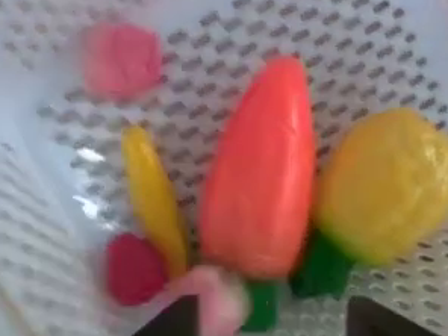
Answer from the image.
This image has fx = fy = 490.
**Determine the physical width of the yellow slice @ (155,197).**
1.6 centimetres.

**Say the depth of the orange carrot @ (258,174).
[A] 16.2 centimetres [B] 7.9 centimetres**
[A] 16.2 centimetres

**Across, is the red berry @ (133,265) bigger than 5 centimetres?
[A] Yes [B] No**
[B] No

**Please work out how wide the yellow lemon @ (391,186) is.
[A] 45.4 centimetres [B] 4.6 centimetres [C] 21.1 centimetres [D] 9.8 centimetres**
[B] 4.6 centimetres

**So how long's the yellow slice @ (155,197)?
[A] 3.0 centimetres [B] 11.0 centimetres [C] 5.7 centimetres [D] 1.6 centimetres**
[C] 5.7 centimetres

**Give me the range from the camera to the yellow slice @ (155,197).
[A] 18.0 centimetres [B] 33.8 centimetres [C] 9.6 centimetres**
[A] 18.0 centimetres

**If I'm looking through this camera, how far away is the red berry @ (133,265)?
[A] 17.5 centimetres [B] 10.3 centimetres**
[A] 17.5 centimetres

